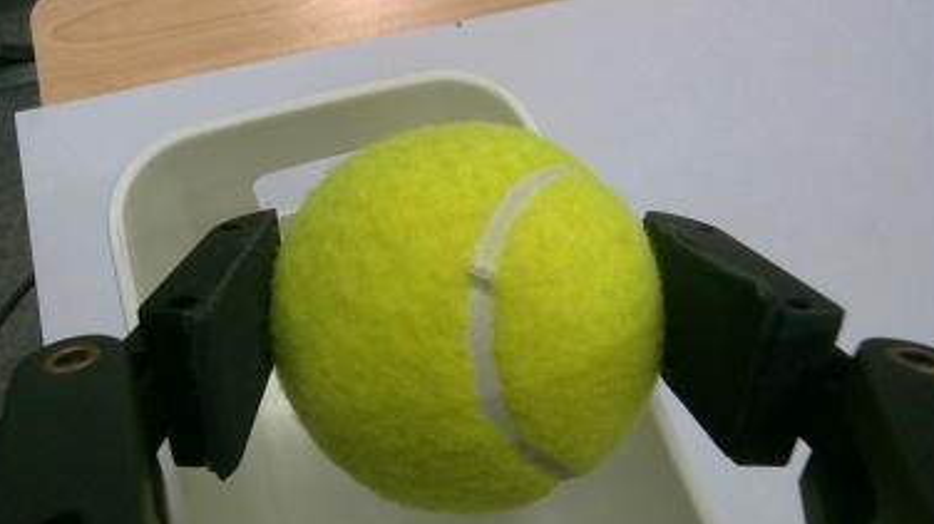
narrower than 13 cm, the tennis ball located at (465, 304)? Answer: Yes.
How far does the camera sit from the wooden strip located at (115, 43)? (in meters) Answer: About 0.276 m.
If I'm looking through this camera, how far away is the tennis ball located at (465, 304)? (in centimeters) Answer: About 7.6 cm.
